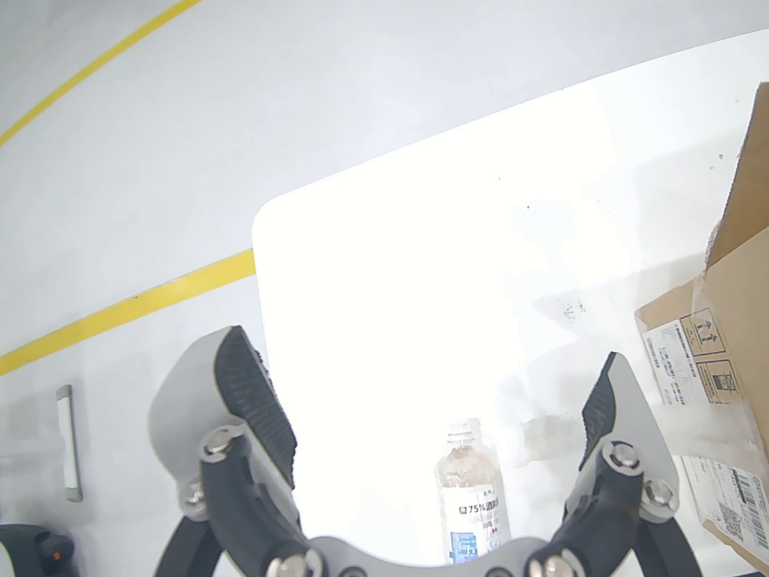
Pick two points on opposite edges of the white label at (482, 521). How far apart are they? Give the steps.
Actual size ≈ 6.3 cm
Edge pixels: (444, 525), (503, 520)
Size in pixels = √((503 - 444)² + (525 - 520)²) = 59 px
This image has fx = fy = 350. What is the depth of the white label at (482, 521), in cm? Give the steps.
Depth = focal length · actual size / size in pixels = 350 · 6.3 / 59 = 37.4 cm
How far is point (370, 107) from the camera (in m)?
1.188
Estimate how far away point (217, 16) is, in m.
1.406
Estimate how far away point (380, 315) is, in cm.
45.8
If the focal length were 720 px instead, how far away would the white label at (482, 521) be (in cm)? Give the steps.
Depth = focal length · actual size / size in pixels = 720 · 6.3 / 59 = 76.9 cm
